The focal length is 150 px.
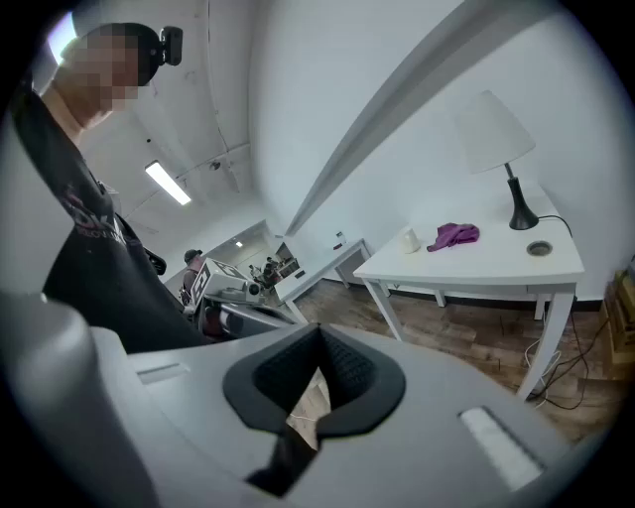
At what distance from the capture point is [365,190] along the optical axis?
113.2 cm

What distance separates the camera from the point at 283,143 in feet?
4.589

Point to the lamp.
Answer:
[496,134]

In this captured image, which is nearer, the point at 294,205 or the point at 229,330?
the point at 229,330

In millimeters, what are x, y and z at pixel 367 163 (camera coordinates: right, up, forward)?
(337, 630, 967)

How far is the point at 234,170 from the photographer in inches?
101.90

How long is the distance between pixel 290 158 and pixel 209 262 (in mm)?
1639

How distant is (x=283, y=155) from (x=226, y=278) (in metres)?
1.805

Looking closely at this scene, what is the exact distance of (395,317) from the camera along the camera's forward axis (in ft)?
2.508

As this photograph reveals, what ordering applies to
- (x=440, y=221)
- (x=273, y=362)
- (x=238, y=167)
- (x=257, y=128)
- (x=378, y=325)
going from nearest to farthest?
(x=273, y=362) → (x=440, y=221) → (x=378, y=325) → (x=257, y=128) → (x=238, y=167)

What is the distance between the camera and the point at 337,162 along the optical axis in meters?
1.170

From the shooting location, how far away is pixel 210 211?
10.390 feet

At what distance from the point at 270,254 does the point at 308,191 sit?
139.89 inches

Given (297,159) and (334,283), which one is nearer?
(297,159)

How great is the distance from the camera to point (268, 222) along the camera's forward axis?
12.059 ft

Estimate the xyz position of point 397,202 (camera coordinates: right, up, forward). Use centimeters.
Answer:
(53.7, 33.3, 96.0)

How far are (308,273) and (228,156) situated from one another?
8.205 ft

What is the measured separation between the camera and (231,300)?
0.176 m
